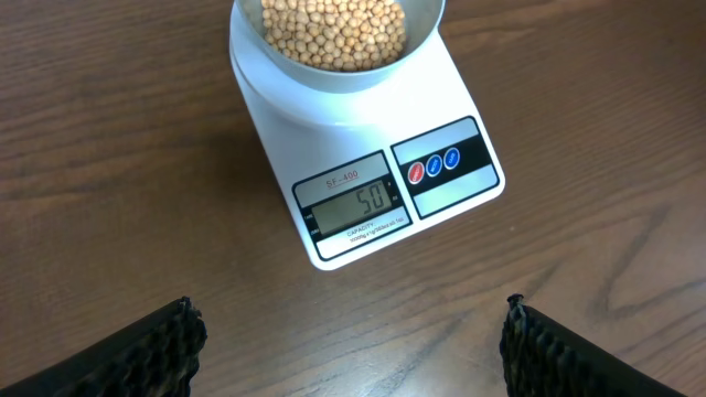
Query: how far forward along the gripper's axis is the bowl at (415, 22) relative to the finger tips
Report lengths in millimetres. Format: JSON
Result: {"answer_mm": 185}
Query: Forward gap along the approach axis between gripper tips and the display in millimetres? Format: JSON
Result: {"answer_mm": 146}
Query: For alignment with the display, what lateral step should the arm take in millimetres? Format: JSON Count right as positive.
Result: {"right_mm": 6}
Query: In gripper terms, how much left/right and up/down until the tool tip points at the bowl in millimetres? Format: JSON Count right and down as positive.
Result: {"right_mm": 38, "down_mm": -73}
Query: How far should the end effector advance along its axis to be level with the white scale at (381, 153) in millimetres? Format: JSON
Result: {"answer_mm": 164}
